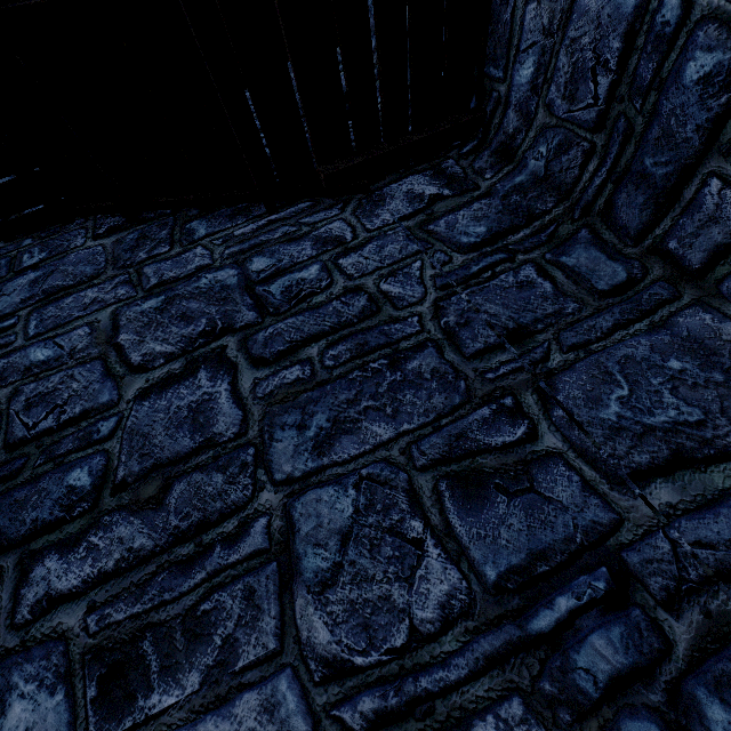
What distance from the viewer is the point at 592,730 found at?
51.8 inches

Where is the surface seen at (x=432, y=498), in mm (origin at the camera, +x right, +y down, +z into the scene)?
(334, 666, 1828)

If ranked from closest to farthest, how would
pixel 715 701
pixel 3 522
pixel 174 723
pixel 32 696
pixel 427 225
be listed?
pixel 715 701
pixel 174 723
pixel 32 696
pixel 3 522
pixel 427 225

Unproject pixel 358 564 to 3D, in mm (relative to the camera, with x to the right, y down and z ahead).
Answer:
(-35, 935, 1715)

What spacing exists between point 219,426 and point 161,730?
1.34 meters

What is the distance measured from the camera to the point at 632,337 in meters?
2.16

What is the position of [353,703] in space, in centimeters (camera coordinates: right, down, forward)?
(-5, 134, 145)

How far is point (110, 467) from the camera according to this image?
7.17 feet

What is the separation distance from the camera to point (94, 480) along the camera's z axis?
216cm

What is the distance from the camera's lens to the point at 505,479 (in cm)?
183

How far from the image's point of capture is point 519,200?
294 cm

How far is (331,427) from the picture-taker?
6.95ft

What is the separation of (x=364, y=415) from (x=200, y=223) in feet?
8.70

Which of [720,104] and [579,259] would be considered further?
[579,259]

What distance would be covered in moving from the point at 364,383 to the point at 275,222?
1.95 m

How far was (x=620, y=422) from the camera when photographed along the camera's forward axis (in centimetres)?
190

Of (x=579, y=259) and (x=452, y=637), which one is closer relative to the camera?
(x=452, y=637)

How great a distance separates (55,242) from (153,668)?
3.96 meters

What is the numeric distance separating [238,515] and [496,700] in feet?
4.50

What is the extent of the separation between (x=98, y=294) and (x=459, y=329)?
3006mm

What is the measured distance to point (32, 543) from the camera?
2000 mm

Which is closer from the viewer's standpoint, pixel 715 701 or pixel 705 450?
pixel 715 701

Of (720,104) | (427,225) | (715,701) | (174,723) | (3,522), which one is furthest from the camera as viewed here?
(427,225)
